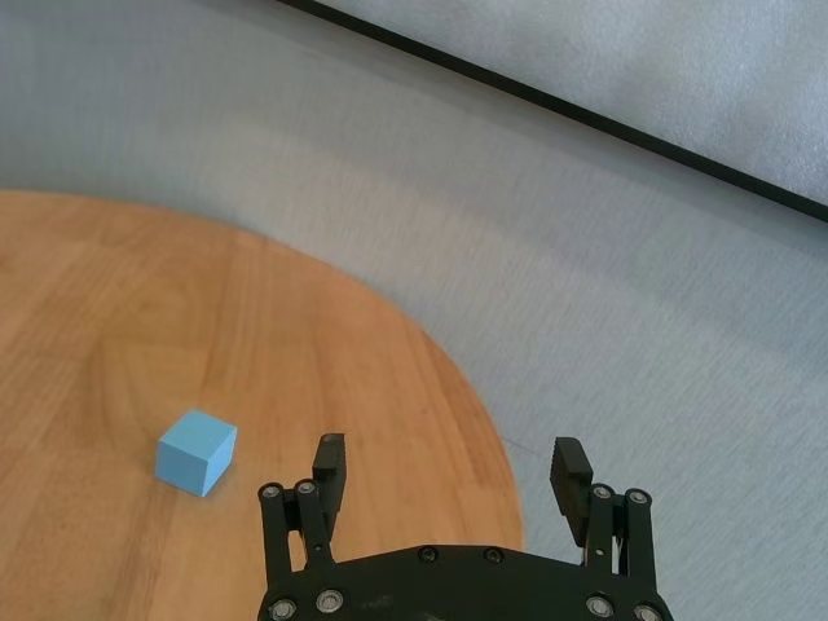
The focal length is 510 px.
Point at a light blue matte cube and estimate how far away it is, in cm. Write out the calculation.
Location: (194, 456)
Edge pixels: (178, 487), (210, 416)
Apparent size = √((210 - 178)² + (487 - 416)²) = 78 px
Actual size ≈ 4.1 cm
Depth = focal length × actual size / apparent size = 510 × 4.1 / 78 = 26.8 cm
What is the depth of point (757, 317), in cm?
48.5
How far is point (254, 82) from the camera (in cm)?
53.0
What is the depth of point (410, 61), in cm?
48.3
